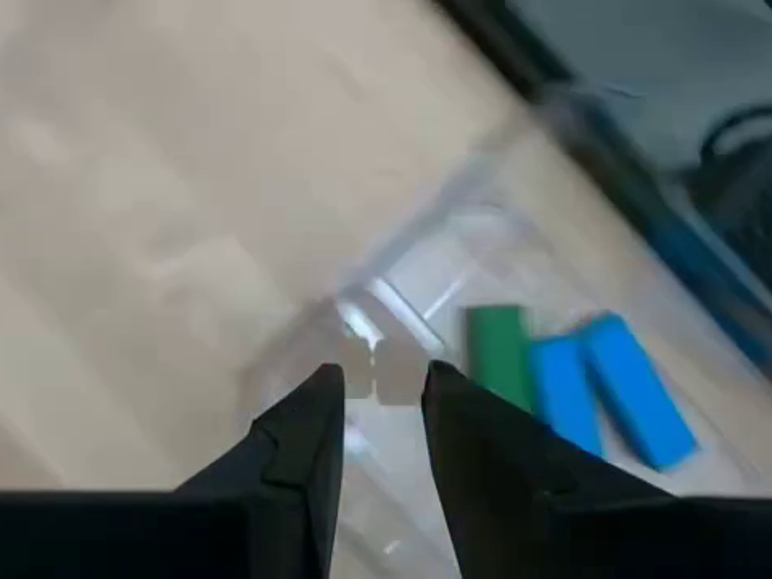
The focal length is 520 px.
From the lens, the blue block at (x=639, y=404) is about 0.246m away.
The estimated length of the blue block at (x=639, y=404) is 0.076m.
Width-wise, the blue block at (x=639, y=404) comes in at 0.026m.
